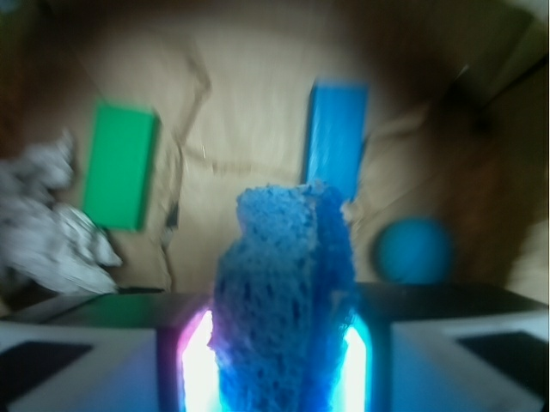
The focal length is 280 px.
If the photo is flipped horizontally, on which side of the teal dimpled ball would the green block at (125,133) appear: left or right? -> right
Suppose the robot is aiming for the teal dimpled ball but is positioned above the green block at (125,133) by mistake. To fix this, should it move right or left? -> right
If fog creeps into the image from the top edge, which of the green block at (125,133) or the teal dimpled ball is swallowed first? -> the green block
